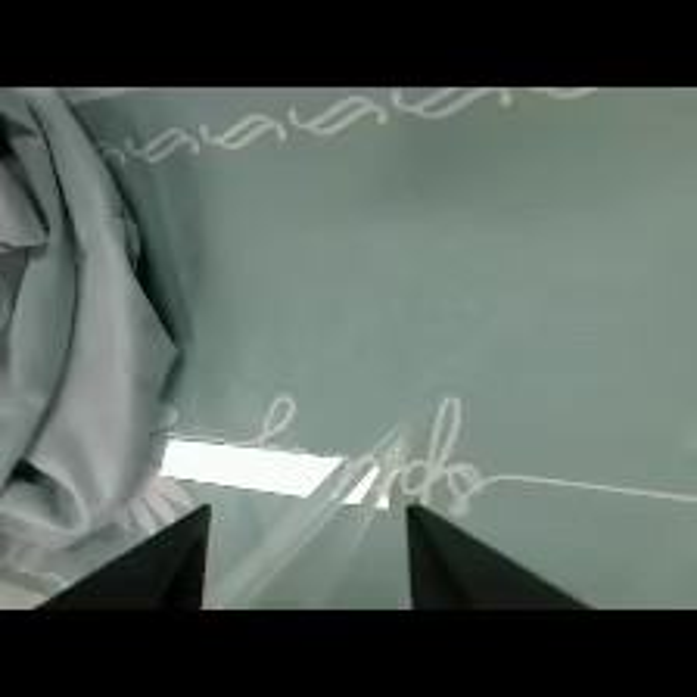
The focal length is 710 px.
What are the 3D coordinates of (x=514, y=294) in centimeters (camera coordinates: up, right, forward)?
(2.6, 6.0, 20.0)

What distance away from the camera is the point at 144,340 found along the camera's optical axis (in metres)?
0.29

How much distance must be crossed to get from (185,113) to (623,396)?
162 millimetres

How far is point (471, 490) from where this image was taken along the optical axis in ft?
0.77

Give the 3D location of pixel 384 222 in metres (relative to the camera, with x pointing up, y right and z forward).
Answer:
(0.050, 0.024, 0.213)

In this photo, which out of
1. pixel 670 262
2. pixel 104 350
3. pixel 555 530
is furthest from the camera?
pixel 104 350

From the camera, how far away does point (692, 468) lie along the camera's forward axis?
19.1 centimetres

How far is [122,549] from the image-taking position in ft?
1.20

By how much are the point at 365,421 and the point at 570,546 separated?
2.99 inches

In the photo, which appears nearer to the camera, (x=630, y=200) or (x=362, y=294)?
(x=630, y=200)

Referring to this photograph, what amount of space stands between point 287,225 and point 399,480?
9.5 centimetres

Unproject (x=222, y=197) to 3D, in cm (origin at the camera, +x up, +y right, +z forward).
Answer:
(6.5, -2.7, 24.2)

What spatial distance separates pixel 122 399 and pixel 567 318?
0.19 meters

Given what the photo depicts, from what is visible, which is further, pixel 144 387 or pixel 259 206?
pixel 144 387

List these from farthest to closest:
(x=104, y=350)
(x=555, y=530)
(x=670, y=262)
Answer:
(x=104, y=350)
(x=555, y=530)
(x=670, y=262)

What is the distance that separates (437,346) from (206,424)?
112 mm

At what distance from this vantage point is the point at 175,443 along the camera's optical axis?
30.8 centimetres

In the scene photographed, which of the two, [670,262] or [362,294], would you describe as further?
[362,294]

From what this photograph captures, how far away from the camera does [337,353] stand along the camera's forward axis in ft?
0.79

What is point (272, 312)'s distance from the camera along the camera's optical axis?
0.25 meters

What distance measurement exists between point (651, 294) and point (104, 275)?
0.19 meters

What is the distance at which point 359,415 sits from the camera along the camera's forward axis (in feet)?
0.81

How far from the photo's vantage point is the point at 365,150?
0.683 feet
